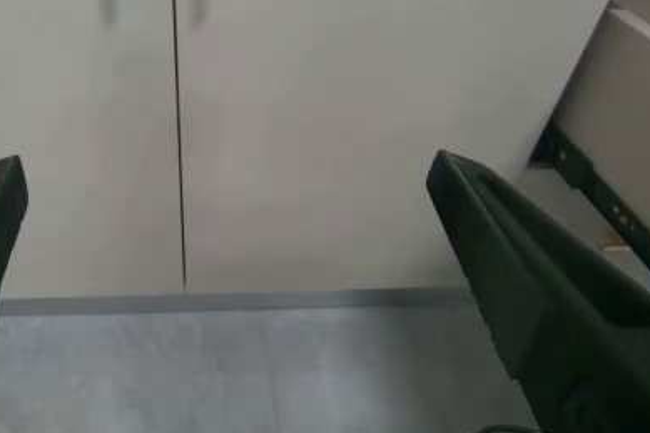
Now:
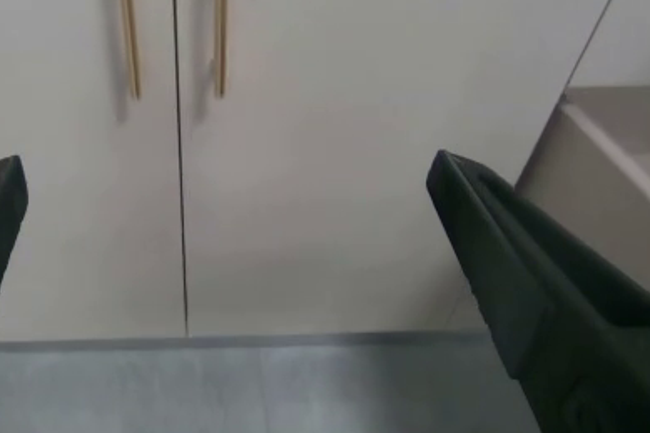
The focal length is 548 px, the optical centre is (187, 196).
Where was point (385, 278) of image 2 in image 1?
[403, 223]
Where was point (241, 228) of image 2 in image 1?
[245, 161]
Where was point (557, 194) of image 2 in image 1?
[603, 113]
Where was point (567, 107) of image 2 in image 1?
[618, 12]
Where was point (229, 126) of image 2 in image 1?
[233, 31]
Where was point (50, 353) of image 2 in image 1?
[38, 316]
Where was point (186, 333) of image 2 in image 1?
[185, 290]
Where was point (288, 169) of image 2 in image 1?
[298, 87]
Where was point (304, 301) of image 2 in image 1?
[314, 251]
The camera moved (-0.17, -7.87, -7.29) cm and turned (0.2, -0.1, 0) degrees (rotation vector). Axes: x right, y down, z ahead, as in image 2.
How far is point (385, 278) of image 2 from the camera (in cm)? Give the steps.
In image 1: (403, 223)
Lens distortion: small
Without the rotation = (403, 223) rotated by (-0.2, 0.1, 0) degrees = (404, 225)
Shift in y = 225 - 278 = -53 px
Pixels from centre = 225 - 196 = 29 px
Depth = (focal length × move down - pixels from centre × move ahead) / shift = (548 × (-7.87) - 29 × (-7.29)) / (-53) = (-4312.76 - (-211.41)) / (-53) = -4101.35 / (-53) = 77.4 cm
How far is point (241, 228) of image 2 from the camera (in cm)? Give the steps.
In image 1: (245, 161)
Lens distortion: small
Without the rotation = (245, 161) rotated by (-0.2, 0.1, 0) degrees = (246, 163)
Shift in y = 163 - 228 = -65 px
Pixels from centre = 163 - 196 = -33 px
Depth = (focal length × move down - pixels from centre × move ahead) / shift = (548 × (-7.87) - (-33) × (-7.29)) / (-65) = (-4312.76 - 240.57) / (-65) = -4553.33 / (-65) = 70.1 cm
